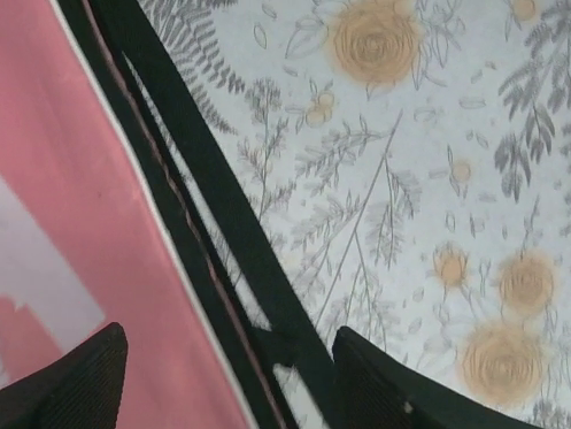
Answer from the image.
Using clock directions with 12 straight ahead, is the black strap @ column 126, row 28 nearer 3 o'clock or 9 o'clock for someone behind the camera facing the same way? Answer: 9 o'clock
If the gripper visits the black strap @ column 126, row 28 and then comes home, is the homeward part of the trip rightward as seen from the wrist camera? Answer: Yes
